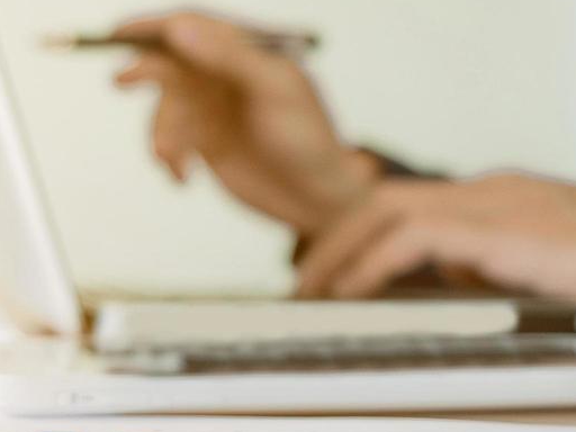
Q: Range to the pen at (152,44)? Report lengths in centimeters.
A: Approx. 49.1 cm.
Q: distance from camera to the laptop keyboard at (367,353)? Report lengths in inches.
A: Approx. 13.9 in.
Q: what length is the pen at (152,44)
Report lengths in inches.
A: Approx. 4.9 in.
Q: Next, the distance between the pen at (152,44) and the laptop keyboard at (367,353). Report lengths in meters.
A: Approx. 0.205 m.
